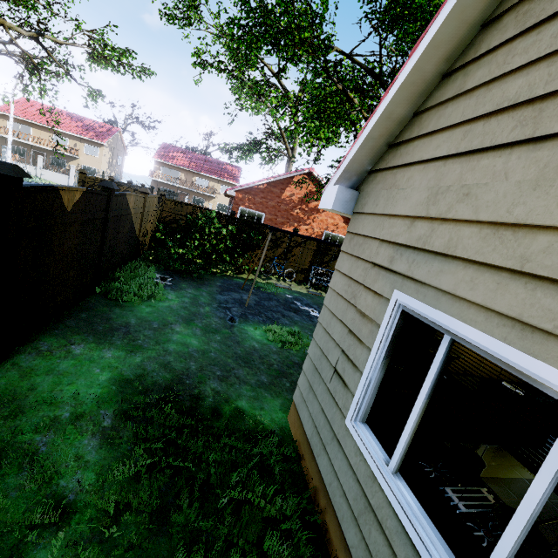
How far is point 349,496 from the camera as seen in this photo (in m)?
2.45

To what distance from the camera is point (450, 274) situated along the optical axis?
76.7 inches

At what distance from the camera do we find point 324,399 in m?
3.21

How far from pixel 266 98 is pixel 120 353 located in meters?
42.4

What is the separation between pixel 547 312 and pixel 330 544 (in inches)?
109

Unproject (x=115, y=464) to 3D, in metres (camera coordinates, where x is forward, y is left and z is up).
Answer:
(2.76, 1.62, -1.83)

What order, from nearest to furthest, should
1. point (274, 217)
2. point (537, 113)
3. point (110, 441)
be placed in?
point (537, 113), point (110, 441), point (274, 217)

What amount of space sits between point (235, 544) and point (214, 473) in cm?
69

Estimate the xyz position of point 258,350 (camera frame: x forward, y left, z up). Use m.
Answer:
(5.97, 0.44, -1.54)

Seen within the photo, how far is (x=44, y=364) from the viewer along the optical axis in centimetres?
371

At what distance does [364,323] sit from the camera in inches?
110

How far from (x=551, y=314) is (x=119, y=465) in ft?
11.8

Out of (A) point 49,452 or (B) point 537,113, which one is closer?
(B) point 537,113

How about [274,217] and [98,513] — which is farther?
[274,217]

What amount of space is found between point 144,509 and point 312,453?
177 cm

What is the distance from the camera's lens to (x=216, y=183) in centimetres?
4609

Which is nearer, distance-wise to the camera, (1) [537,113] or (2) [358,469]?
(1) [537,113]

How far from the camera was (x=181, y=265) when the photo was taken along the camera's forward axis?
29.5ft

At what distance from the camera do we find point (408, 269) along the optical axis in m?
2.35

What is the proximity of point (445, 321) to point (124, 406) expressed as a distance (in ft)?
12.1

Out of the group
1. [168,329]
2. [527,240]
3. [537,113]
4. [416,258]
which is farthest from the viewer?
[168,329]

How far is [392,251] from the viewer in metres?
2.61

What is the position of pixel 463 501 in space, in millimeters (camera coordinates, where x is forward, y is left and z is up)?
(1980, -1309, -1581)
